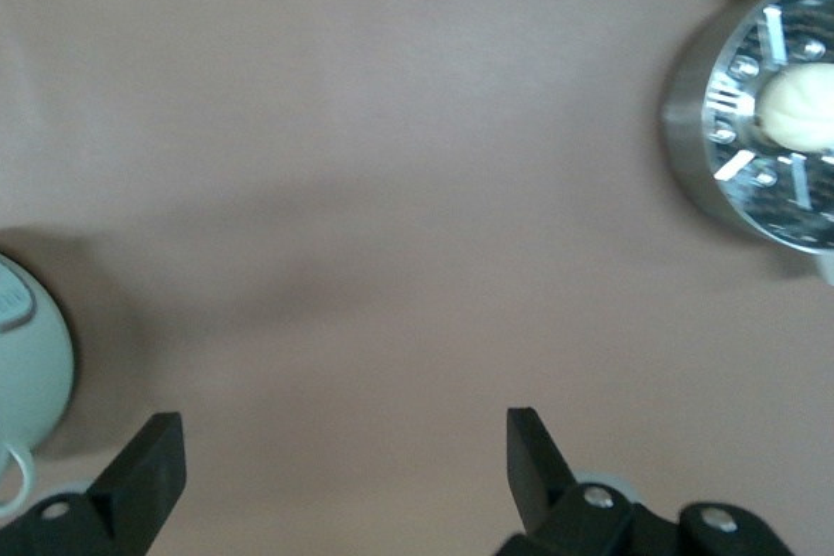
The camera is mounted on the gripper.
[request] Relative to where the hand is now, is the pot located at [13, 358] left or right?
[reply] left
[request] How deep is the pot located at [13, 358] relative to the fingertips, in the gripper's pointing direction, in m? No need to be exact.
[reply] 0.30
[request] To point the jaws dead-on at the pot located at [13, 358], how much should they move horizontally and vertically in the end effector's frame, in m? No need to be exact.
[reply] left 0.31 and down 0.10
